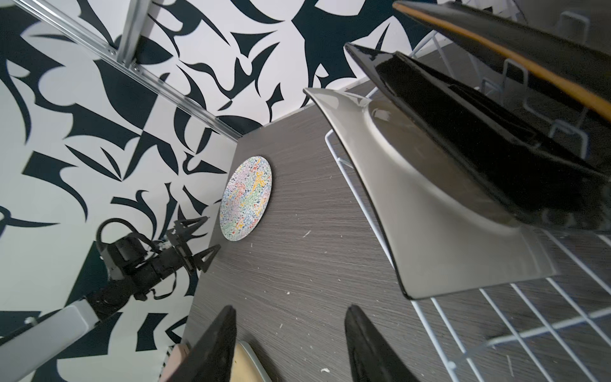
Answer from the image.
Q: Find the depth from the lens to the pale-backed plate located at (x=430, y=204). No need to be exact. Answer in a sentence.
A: I'd say 130 millimeters.
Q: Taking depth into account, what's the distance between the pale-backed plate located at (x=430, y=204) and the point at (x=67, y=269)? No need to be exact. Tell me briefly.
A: Best guess: 780 millimeters.
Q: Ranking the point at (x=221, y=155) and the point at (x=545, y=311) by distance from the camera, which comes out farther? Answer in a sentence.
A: I think the point at (x=221, y=155).
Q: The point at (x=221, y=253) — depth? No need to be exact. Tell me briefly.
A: Looks like 653 millimeters.
